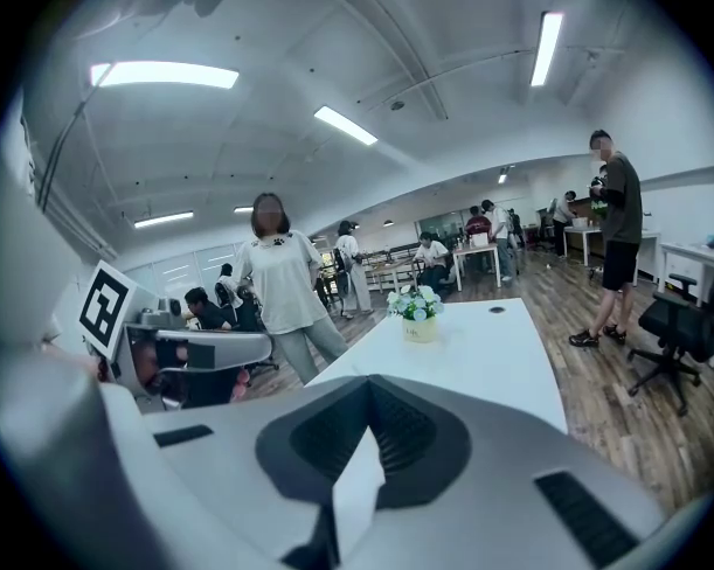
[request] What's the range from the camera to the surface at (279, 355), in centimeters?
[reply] 235.3 cm.
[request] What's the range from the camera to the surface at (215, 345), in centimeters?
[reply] 11.4 cm.
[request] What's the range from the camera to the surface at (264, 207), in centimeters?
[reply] 99.1 cm.
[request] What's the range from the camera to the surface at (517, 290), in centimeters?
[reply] 210.6 cm.
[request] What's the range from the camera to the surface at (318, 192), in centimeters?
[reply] 431.1 cm.
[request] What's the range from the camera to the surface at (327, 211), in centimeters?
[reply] 439.3 cm.
